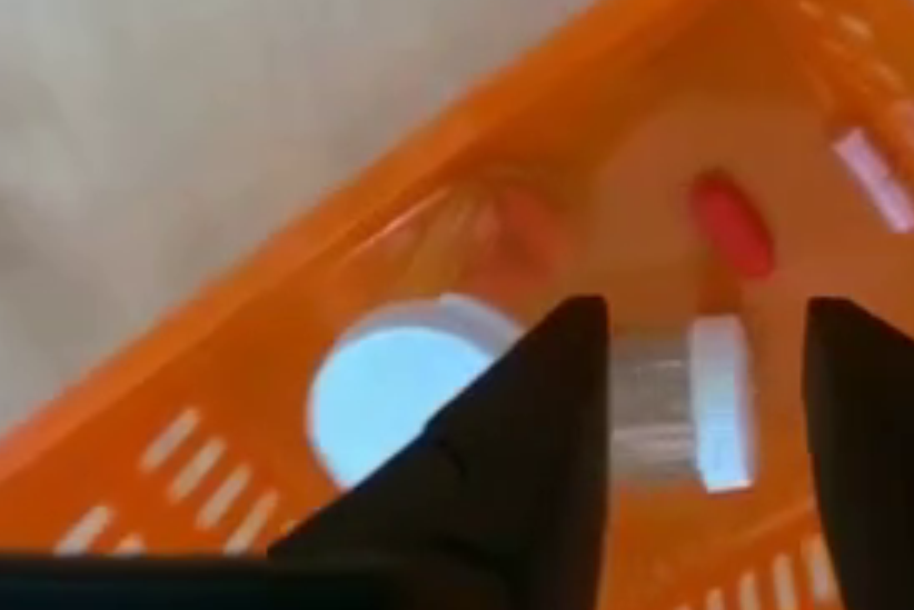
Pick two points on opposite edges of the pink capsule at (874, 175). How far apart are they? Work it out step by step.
Real size: about 1.9 cm
Endpoints: (844, 133), (912, 228)
Size in pixels = sqrt((912 - 844)^2 + (228 - 133)^2) = 117 px
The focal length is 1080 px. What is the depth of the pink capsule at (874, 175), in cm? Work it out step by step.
Distance = focal length * real size / size in pixels = 1080 * 1.9 / 117 = 17.5 cm
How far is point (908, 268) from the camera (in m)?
0.173
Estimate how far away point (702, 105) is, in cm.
17.0
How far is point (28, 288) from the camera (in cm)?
19.7
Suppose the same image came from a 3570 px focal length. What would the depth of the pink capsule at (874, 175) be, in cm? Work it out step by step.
Distance = focal length * real size / size in pixels = 3570 * 1.9 / 117 = 58.0 cm
